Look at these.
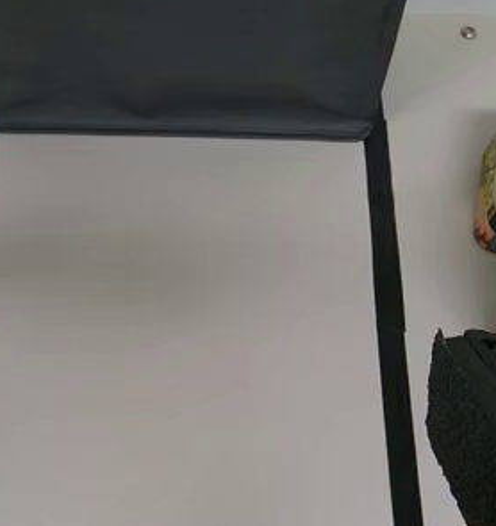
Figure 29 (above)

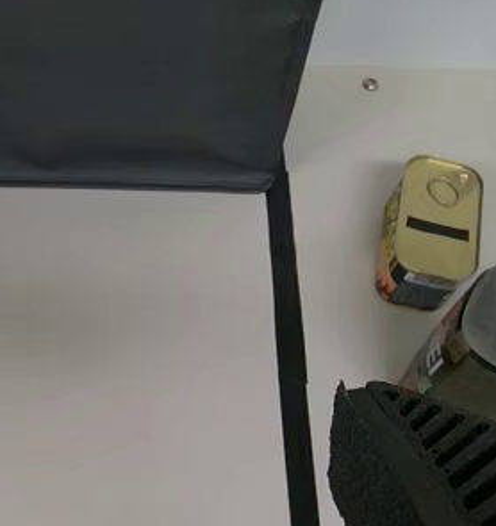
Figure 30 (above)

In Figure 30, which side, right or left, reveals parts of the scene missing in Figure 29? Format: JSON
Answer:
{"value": "right"}
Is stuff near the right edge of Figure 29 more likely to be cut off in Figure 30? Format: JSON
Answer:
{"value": "no"}
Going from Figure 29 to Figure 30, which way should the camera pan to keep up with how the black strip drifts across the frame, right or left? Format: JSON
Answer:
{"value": "left"}
